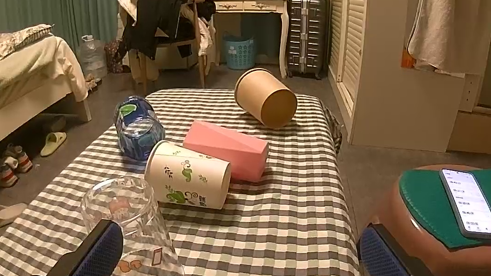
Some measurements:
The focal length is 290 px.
With the camera turning rightward, would whatever is at the centre of the current view leave the shot later or earlier than the phone? Earlier.
Which way would a fan aimed from the brown paper cup at (262, 94) at the phone push the air, right or left as seen by the camera? Right.
To focus on the brown paper cup at (262, 94) instead of the white paper cup at (182, 176), should a photographer set the lens farther or nearer? Farther.
